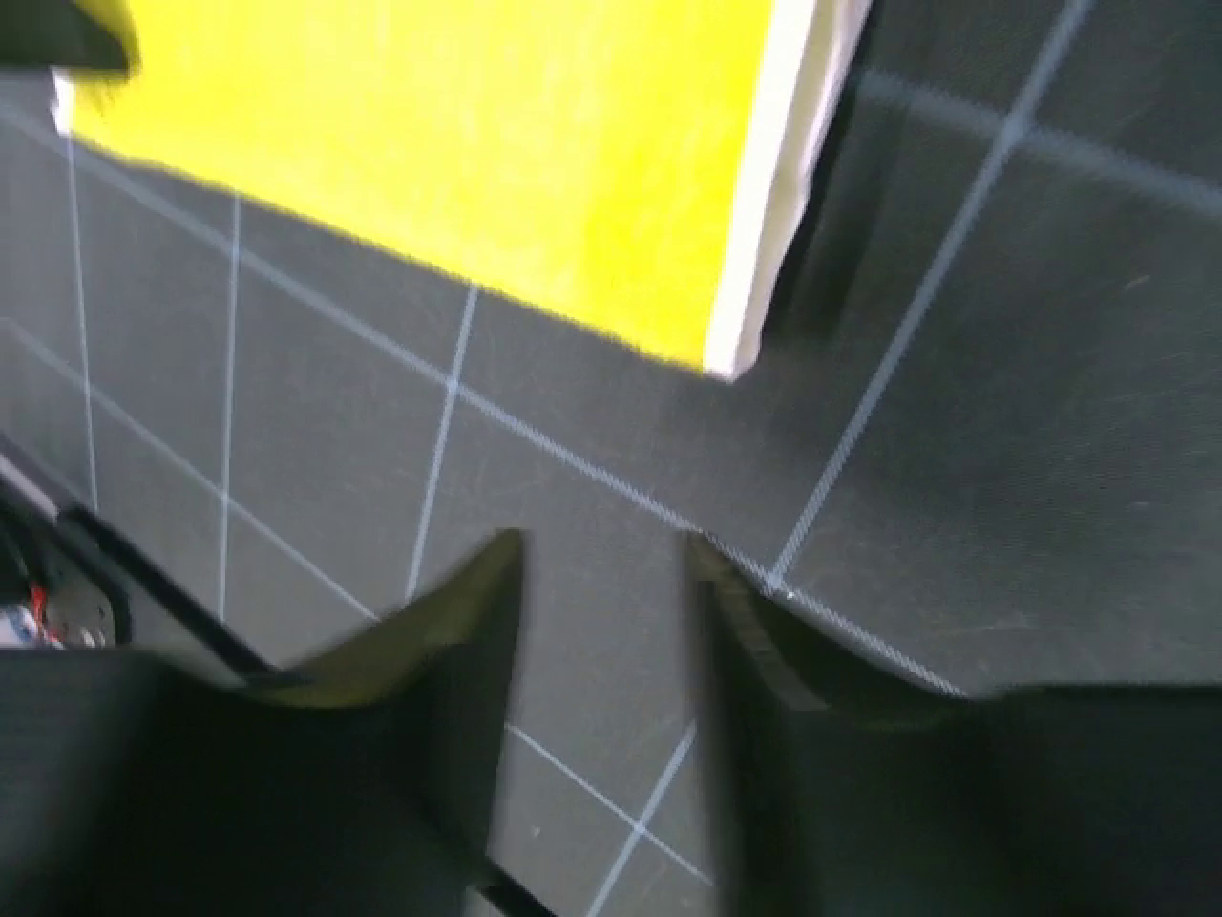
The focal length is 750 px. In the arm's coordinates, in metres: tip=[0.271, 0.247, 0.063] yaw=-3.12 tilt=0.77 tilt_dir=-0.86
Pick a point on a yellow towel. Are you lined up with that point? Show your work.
Yellow towel: pixel (579, 157)
Where the gripper would land if lowered vertically: (703, 480)
Gap right in the image ≈ -0.024 m
Gap up in the image ≈ 0.076 m
Image right, in the arm's axes = (cos(yaw), sin(yaw)) = (cos(-3.12), sin(-3.12)) = (-1.000, -0.022)
Image up, in the arm's axes = (-sin(yaw), cos(yaw)) = (0.022, -1.000)
Move = gap right · image right + gap up · image up = -0.024 · (-1.000, -0.022) + 0.076 · (0.022, -1.000) = (0.026, -0.075) m
New position = tip + move = (0.271, 0.247) + (0.026, -0.075) = (0.297, 0.172) m
Distance to move = √(0.026² + (-0.075)²) = 0.079 m
Lined up (within 0.02 m)? 0.079 ≥ 0.02, so no
